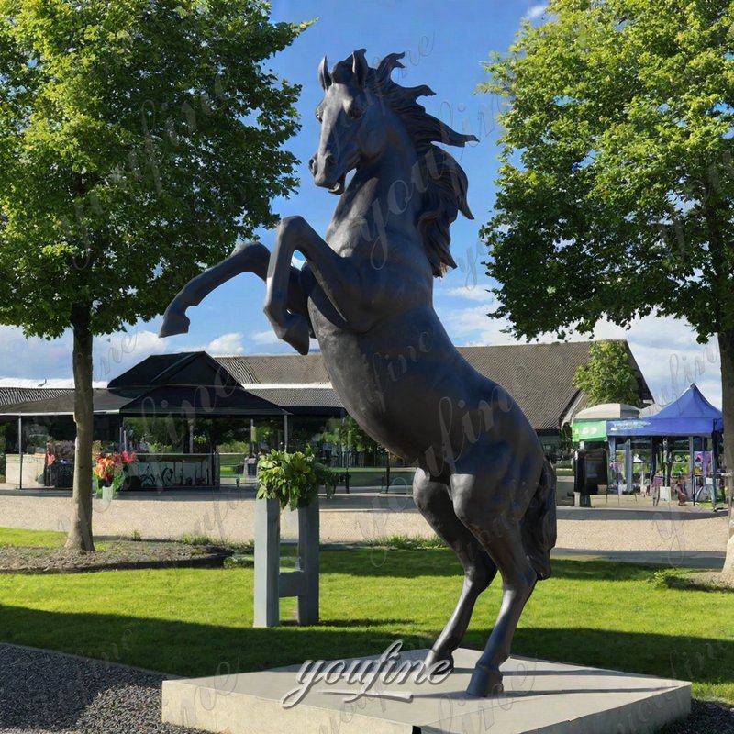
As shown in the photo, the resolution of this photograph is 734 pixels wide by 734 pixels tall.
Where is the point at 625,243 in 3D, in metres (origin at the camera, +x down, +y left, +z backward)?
(-1.52, -3.18, -11.60)

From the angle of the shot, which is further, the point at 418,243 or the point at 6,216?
the point at 6,216

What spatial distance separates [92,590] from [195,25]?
7.36m

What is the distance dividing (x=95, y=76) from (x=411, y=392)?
8646 millimetres

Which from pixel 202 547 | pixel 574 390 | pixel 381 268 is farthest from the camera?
pixel 574 390

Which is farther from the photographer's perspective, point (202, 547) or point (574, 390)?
point (574, 390)

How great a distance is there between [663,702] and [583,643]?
2662mm

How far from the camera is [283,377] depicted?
52969mm

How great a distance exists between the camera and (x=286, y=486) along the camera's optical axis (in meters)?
9.02

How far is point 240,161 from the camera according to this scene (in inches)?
509

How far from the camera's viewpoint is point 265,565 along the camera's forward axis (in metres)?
8.77

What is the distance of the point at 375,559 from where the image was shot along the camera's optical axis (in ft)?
44.5

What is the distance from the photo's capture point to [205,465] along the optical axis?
97.5 ft

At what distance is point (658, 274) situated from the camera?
11.1 metres

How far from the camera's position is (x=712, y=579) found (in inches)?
434

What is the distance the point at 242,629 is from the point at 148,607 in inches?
60.4

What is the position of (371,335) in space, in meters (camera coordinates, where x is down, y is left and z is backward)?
(-0.15, -0.02, -4.45)

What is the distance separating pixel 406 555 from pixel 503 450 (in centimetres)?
964

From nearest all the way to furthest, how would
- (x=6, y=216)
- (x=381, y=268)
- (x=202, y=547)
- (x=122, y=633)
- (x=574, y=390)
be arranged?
(x=381, y=268)
(x=122, y=633)
(x=6, y=216)
(x=202, y=547)
(x=574, y=390)

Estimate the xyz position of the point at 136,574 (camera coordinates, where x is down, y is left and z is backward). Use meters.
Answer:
(2.64, 2.93, -11.99)

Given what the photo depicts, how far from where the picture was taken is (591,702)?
4.97 m

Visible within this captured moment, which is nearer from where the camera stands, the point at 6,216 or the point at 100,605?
the point at 100,605

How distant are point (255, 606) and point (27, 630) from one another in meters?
2.05
